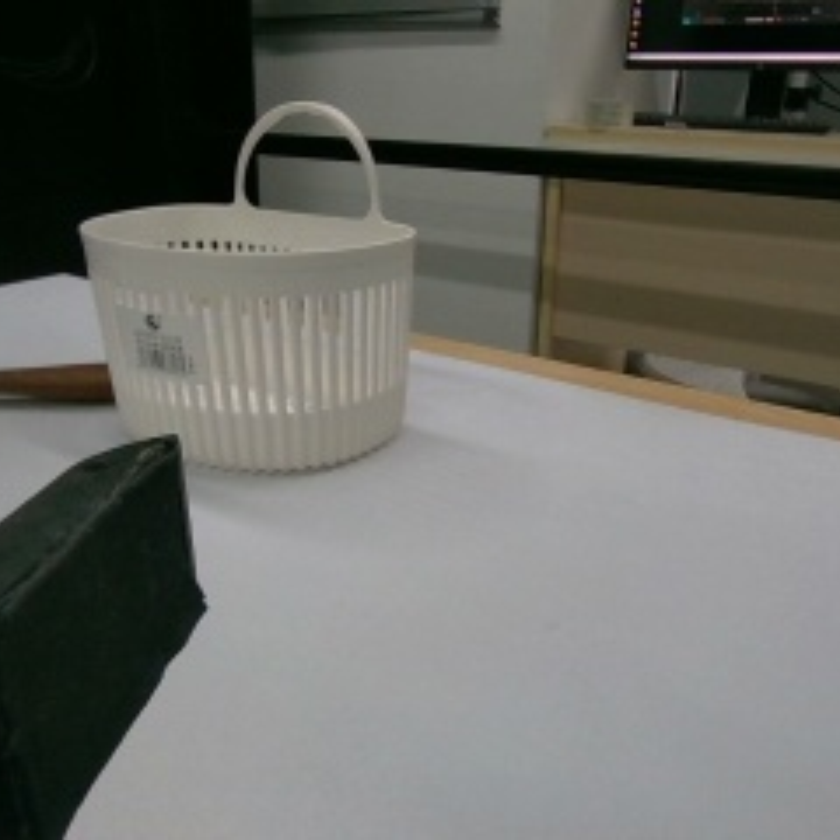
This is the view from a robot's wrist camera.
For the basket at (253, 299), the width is 140mm.
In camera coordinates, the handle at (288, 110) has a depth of 381mm.
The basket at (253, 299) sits 307mm from the camera.
